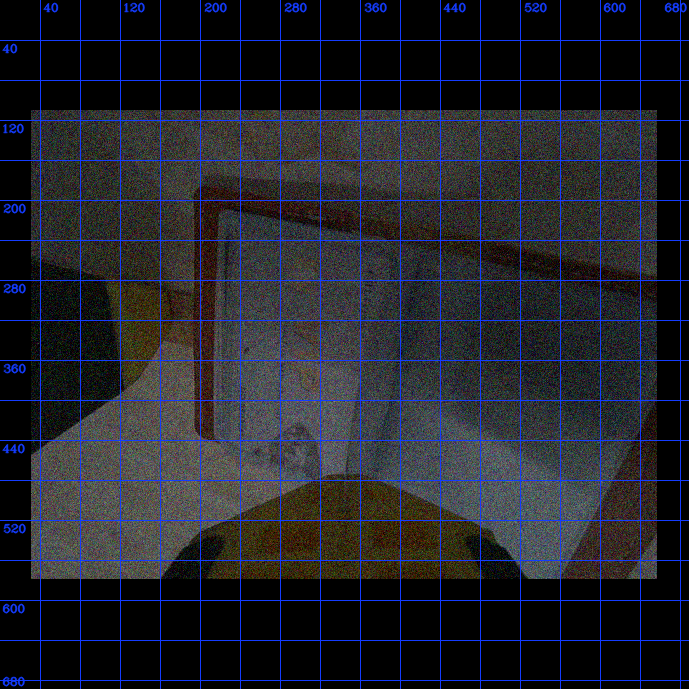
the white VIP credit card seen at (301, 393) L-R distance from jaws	0.6 inches to the left
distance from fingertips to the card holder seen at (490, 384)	2.4 inches
